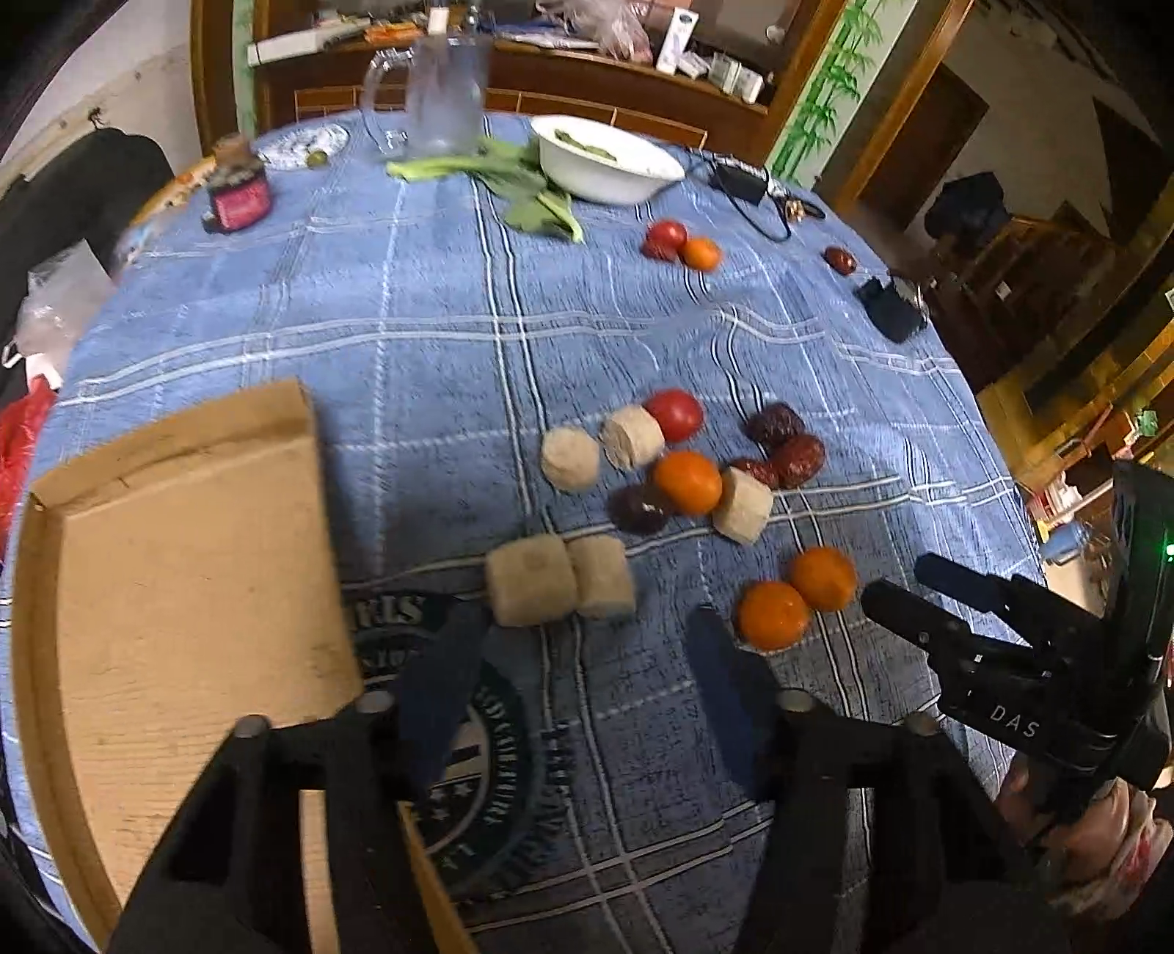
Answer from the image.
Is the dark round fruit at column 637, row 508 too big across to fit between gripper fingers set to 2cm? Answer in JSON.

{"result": true}

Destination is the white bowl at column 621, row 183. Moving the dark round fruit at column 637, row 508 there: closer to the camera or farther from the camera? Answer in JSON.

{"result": "farther"}

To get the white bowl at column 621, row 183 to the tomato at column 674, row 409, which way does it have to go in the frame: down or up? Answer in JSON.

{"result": "down"}

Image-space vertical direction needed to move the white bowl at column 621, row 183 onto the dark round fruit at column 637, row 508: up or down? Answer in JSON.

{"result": "down"}

